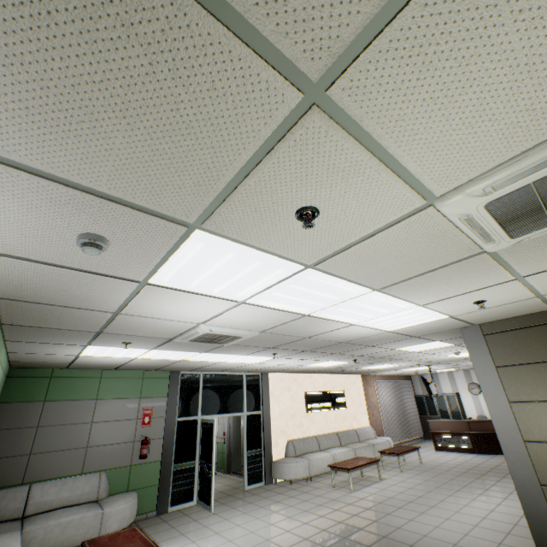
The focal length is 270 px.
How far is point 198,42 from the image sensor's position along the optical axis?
32.4 inches

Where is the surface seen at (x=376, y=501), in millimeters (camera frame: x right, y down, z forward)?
(2490, 5508, 6613)

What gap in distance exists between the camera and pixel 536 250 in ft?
7.28

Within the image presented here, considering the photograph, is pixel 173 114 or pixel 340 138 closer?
pixel 173 114

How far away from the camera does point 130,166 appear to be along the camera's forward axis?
48.3 inches

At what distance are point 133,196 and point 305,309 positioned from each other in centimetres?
237

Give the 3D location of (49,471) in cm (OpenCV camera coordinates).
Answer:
(-470, 415, 573)

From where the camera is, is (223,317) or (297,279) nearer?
(297,279)

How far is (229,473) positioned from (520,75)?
40.9ft

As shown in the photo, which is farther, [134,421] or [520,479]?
[134,421]

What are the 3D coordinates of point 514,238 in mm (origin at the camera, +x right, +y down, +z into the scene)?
(1675, -241, 1904)

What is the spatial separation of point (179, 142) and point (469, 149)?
4.22 ft

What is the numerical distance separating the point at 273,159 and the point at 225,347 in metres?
4.49

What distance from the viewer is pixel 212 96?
3.18ft

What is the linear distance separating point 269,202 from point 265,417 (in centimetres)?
941

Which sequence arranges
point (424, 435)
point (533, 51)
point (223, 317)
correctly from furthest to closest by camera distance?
point (424, 435) → point (223, 317) → point (533, 51)

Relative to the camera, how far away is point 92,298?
2615 mm

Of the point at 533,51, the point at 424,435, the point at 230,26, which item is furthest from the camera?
the point at 424,435

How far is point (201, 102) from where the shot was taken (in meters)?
0.99

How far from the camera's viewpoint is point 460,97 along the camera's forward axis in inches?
40.2

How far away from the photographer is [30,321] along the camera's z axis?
10.3 feet

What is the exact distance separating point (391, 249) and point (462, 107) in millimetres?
1123

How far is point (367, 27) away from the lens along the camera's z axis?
32.5 inches
